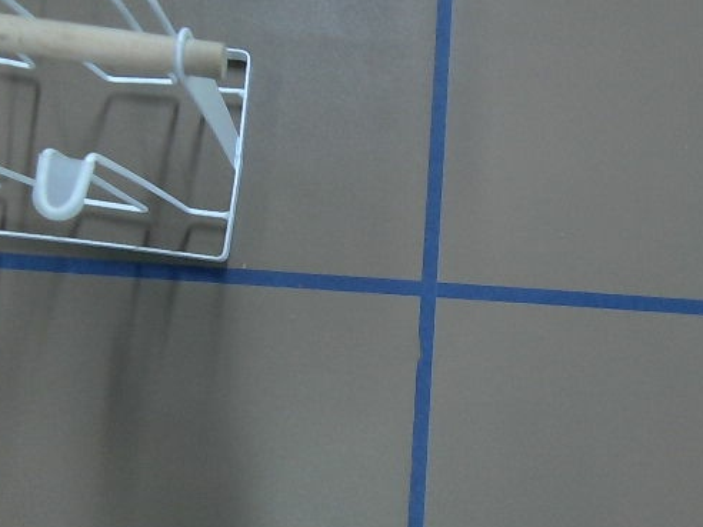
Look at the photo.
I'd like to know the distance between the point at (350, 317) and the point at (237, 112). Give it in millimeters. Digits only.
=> 149
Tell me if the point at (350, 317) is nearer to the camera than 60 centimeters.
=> Yes
